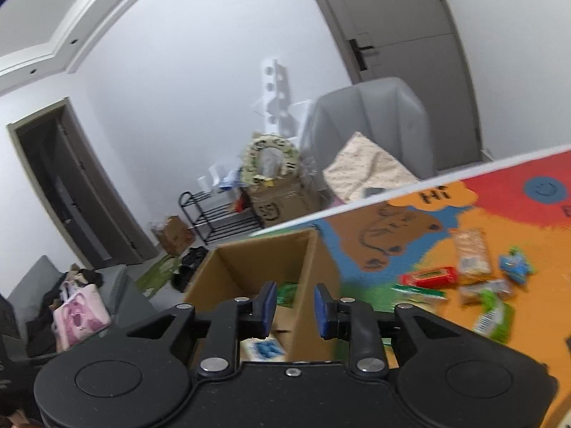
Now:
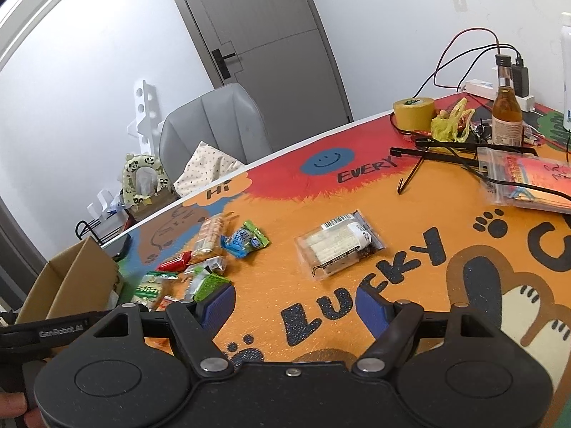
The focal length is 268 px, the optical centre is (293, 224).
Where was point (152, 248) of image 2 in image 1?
[370, 251]
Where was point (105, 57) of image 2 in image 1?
[229, 30]
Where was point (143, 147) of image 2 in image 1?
[268, 127]
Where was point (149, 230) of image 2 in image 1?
[349, 226]
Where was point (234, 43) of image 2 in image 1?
[371, 35]
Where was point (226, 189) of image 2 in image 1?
[446, 196]
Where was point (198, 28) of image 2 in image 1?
[333, 15]
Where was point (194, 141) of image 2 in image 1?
[348, 130]
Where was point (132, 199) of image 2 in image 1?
[252, 179]
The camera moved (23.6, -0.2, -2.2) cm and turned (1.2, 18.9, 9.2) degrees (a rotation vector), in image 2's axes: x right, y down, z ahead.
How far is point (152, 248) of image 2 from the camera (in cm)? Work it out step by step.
Same point in image 1: (370, 251)
Lens distortion: too large to triangulate
Depth by eye ≈ 41.9 cm
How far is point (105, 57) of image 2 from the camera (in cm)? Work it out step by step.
Same point in image 1: (229, 30)
Lens distortion: too large to triangulate
Depth by eye ≈ 124.4 cm
